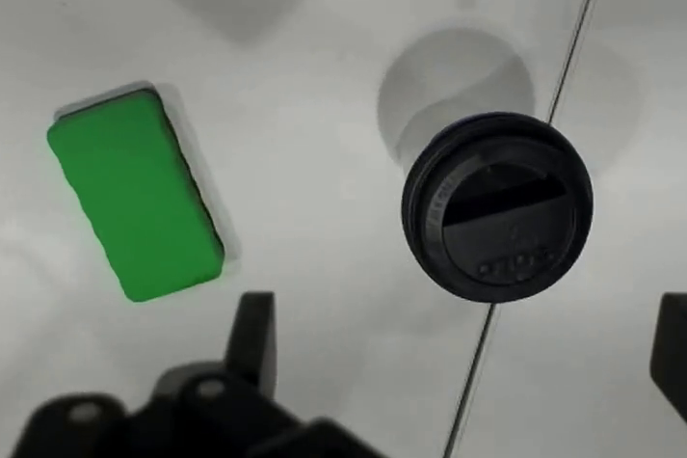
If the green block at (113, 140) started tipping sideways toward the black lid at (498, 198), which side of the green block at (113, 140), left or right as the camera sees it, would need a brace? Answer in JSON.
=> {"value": "right"}
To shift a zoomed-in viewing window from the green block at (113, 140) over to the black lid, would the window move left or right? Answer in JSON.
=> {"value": "right"}
